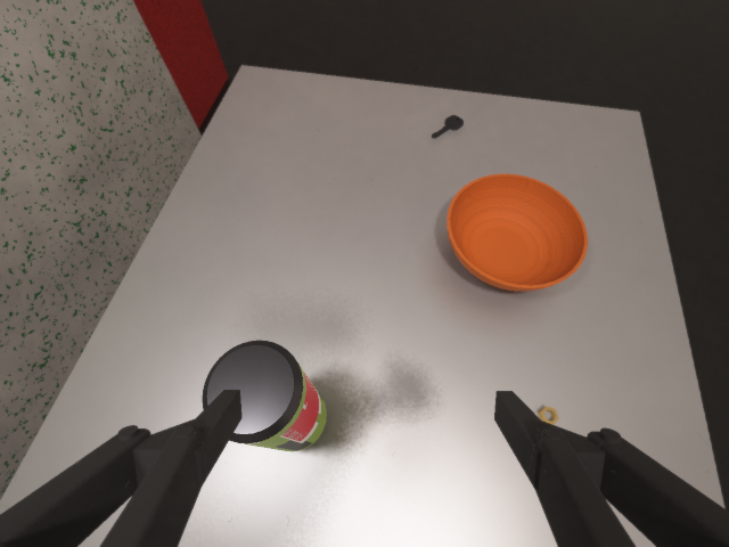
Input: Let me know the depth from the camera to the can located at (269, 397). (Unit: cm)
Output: ~18.9 cm
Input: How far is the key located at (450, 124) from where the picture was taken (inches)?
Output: ~18.3 in
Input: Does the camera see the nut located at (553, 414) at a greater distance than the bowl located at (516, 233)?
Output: Nope
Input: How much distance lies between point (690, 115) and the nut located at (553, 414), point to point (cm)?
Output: ~173.5 cm
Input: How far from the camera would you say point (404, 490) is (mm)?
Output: ~285 mm
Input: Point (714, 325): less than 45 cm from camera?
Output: Nope
